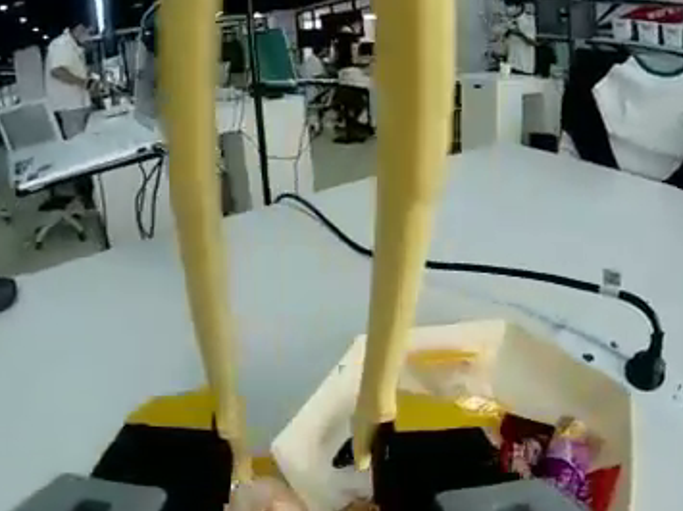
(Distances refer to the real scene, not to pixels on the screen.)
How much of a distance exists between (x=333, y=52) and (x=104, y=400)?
186.50 inches

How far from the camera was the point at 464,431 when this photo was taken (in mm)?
88

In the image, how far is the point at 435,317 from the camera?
1.136 feet

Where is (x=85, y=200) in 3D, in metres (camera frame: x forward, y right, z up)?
(2.744, -2.032, 0.394)

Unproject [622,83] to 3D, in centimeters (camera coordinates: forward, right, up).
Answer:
(70.0, 65.7, 36.3)

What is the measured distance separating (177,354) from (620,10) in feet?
16.823

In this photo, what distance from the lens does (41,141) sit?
1.960 meters

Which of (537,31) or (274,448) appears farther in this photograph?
(537,31)

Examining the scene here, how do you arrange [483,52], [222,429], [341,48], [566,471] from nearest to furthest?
[222,429], [566,471], [341,48], [483,52]

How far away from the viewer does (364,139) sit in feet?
13.823

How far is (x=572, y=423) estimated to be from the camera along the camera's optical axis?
19.8cm

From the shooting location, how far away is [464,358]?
27.0 centimetres

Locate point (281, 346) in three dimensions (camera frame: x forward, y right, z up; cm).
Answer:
(32.2, -4.7, -7.5)

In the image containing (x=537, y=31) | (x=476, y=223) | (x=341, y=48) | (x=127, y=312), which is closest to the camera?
(x=127, y=312)

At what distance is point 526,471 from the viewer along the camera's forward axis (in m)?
0.180

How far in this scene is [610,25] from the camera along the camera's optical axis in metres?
3.224

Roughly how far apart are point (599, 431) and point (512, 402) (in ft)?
0.217

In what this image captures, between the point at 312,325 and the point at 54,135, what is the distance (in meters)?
2.483

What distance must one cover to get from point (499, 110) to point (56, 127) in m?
3.159

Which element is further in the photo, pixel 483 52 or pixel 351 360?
pixel 483 52

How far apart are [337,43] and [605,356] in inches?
188.16

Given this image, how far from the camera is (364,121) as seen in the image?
13.972 ft

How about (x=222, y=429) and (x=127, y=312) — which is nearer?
(x=222, y=429)
